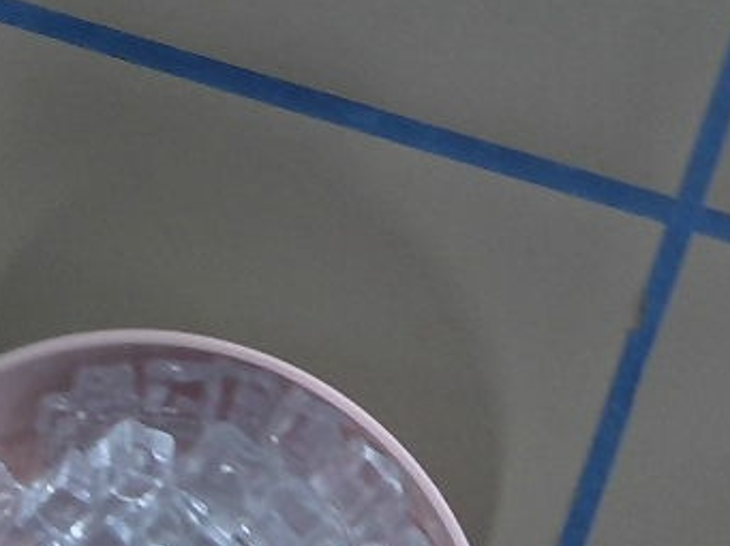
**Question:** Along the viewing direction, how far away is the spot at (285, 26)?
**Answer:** 362mm.

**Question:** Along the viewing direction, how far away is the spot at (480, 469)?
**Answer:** 369mm.

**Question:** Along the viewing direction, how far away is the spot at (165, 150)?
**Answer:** 365mm.

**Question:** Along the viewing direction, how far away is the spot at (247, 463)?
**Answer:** 314mm.

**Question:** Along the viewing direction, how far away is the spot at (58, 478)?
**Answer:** 316mm.

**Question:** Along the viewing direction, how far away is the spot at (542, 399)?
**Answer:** 367mm.

